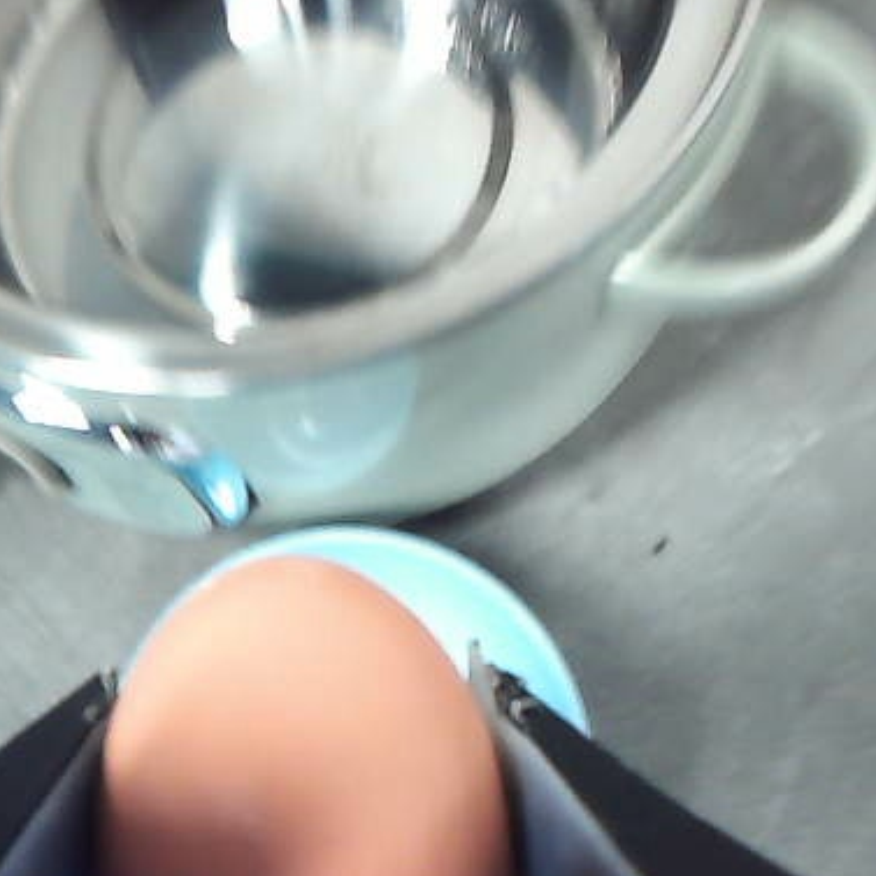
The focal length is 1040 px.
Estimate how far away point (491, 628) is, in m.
0.273
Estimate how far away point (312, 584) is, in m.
0.114
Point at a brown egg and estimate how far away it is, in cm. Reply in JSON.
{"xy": [303, 809], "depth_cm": 9.6}
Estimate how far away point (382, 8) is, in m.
0.341
